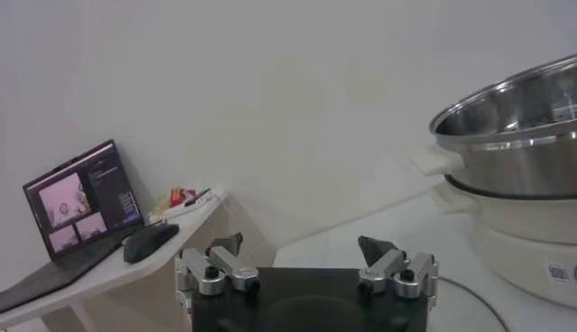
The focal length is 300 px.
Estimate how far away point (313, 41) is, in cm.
66.5
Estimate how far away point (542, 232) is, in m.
0.310
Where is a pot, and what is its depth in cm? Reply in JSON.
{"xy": [503, 153], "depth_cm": 30.0}
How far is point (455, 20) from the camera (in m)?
0.610
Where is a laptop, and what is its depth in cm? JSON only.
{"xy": [81, 198], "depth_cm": 83.2}
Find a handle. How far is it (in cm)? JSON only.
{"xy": [435, 161], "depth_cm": 37.4}
